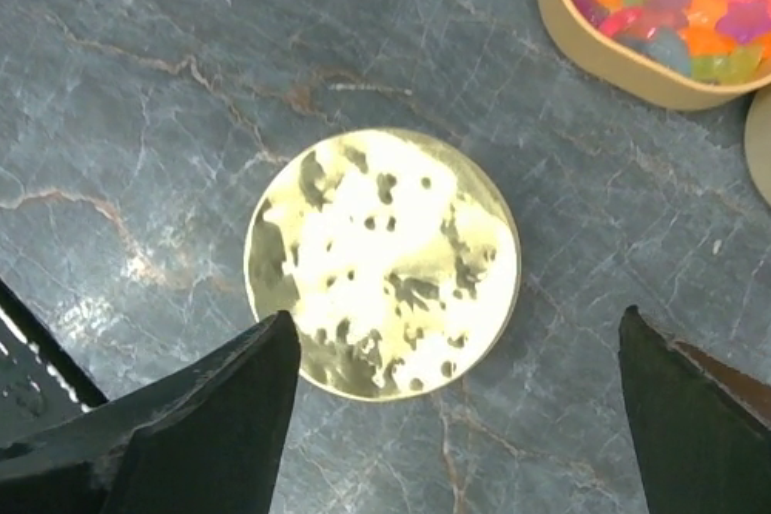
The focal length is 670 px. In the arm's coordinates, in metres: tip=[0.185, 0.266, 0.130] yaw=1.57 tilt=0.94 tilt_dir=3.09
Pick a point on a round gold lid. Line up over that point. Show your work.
Round gold lid: at (384, 233)
Going straight down, the gripper lands at: (448, 316)
Gap right in the picture ≈ -0.019 m
Gap up in the picture ≈ 0.025 m
Picture right, in the arm's axes = (cos(yaw), sin(yaw)) = (cos(1.57), sin(1.57)) = (0.001, 1.000)
Picture up, in the arm's axes = (-sin(yaw), cos(yaw)) = (-1.000, 0.001)
Move = gap right × picture right + gap up × picture up = -0.019 × (0.001, 1.000) + 0.025 × (-1.000, 0.001) = (-0.025, -0.019) m
Target = tip + move = (0.185, 0.266) + (-0.025, -0.019) = (0.160, 0.247) m
Distance to move = √((-0.025)² + (-0.019)²) = 0.031 m
Lined up before the move (within 0.02 m)? 0.031 ≥ 0.02, so no
